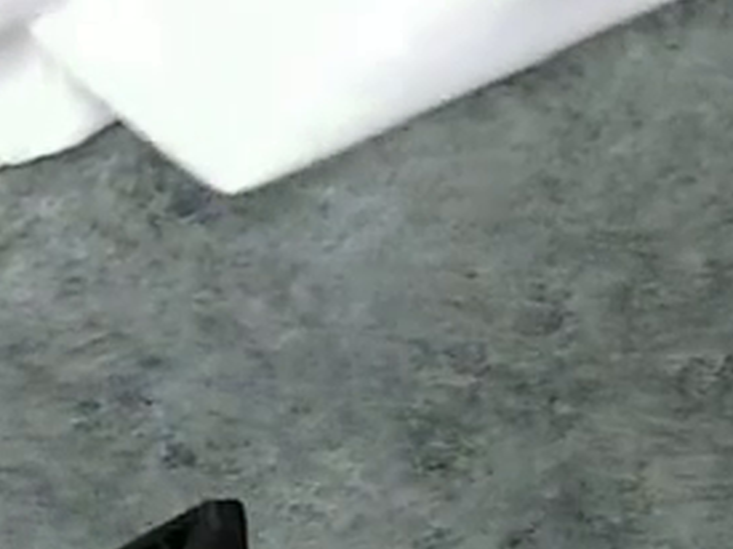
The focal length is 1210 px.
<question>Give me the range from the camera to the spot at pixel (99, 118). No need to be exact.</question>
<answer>0.13 metres</answer>
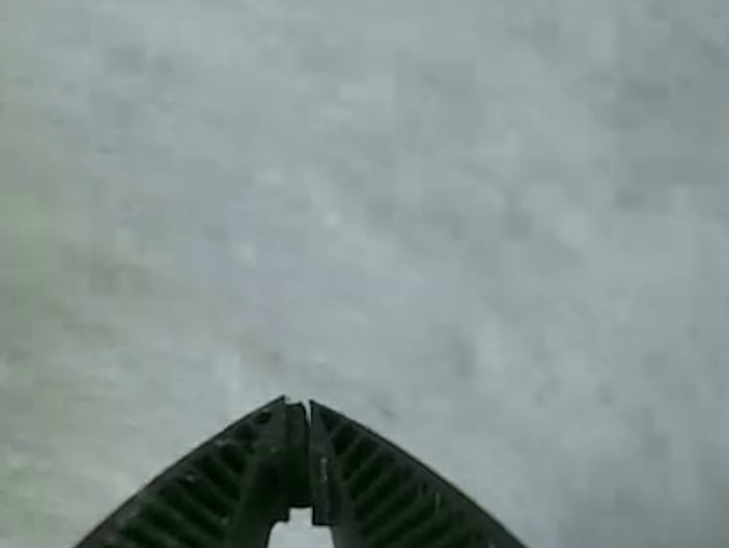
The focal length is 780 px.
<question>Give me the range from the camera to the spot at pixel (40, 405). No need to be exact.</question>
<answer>0.24 metres</answer>
